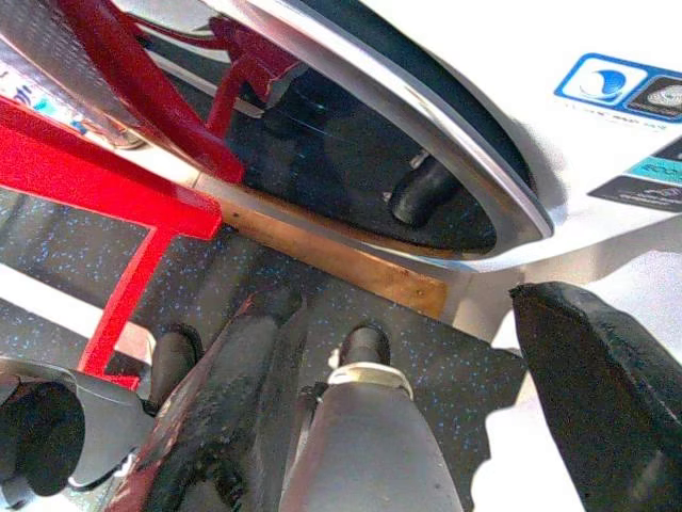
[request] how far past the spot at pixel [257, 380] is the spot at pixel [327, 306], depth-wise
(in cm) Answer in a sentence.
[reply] Depth-wise, the spot at pixel [327, 306] exceeds the spot at pixel [257, 380] by 57.3 centimeters.
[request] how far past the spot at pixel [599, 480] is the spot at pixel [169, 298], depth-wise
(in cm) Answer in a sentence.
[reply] Depth-wise, the spot at pixel [169, 298] exceeds the spot at pixel [599, 480] by 57.0 centimeters.
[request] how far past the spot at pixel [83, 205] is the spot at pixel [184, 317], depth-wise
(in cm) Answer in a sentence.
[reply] Depth-wise, the spot at pixel [184, 317] exceeds the spot at pixel [83, 205] by 23.4 centimeters.
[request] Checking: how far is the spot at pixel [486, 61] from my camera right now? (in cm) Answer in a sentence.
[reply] The spot at pixel [486, 61] has a depth from the camera of 14.0 centimeters.
